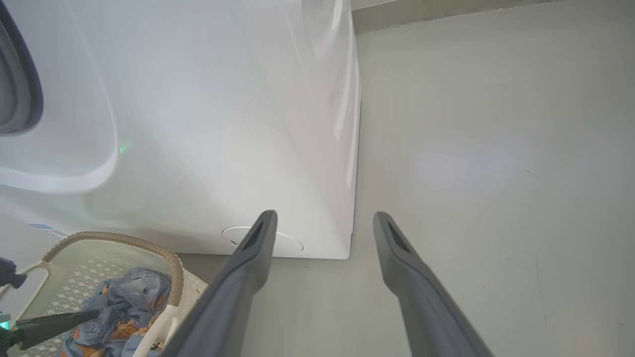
Prompt: 250 millimetres — is the spot at column 534, row 188 closer than that to the camera?
Response: no

Prompt: Identify the one closer to the camera: the spot at column 116, row 187 or the spot at column 224, row 290.
Response: the spot at column 224, row 290

Prompt: Compute the norm of the vector from the spot at column 323, row 140 to the spot at column 224, row 290. Use mm. A rough figure will do. Don't use digits.
Response: one hundred sixty-six millimetres

